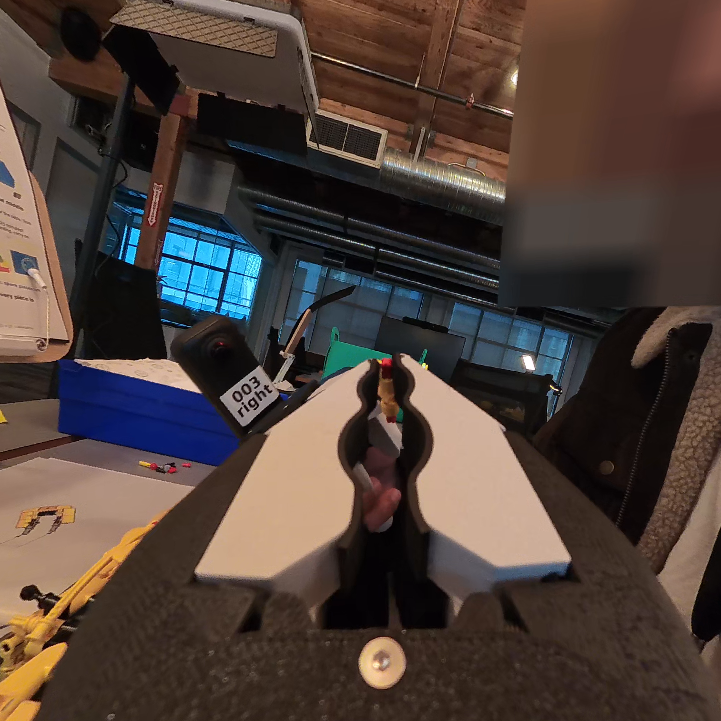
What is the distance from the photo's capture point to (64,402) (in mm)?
568

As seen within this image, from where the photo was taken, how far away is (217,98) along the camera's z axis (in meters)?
0.858

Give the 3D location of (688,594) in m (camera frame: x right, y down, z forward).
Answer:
(0.243, 0.175, 0.246)

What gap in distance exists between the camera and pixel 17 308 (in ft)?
1.417

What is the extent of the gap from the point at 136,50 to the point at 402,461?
85.0 centimetres

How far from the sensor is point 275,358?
3.334 meters

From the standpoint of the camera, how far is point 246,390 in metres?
0.295

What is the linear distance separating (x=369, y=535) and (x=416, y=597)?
0.252ft

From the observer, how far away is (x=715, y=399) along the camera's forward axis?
0.260 metres

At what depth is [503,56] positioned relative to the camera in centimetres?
310.8

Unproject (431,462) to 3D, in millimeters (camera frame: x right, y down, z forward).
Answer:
(17, 24, 84)

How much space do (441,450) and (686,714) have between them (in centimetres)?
5.6

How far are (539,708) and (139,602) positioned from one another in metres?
0.059

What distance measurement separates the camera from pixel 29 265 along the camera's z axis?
0.464 metres

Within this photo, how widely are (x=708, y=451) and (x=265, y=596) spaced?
34.1cm

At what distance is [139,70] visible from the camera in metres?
0.756

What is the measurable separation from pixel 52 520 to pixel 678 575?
51.1 cm

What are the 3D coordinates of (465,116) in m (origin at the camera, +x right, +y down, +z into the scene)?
(1.035, -2.266, 3.831)
